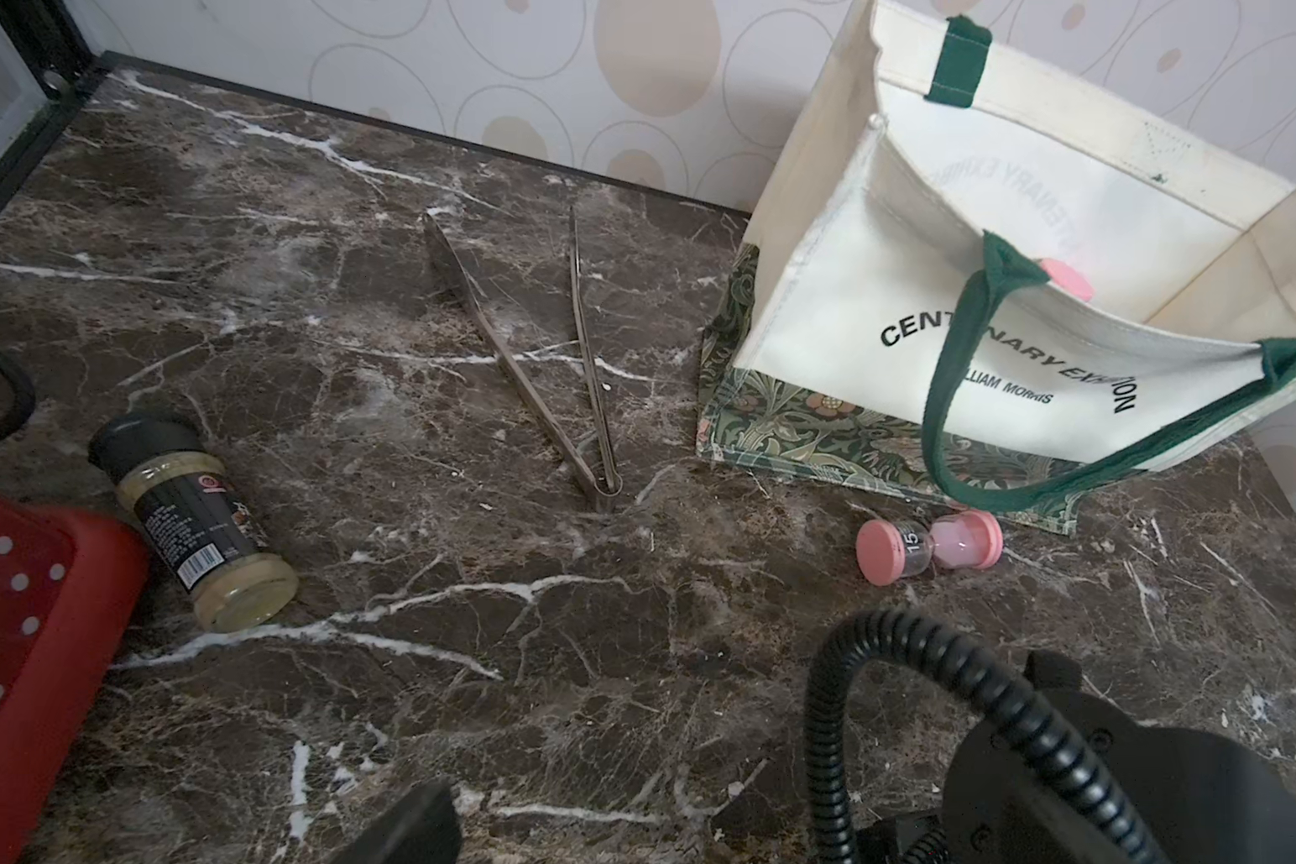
longest side of the spice jar near (175, 489): 11.3 cm
the canvas bag z-depth: 34.2 cm
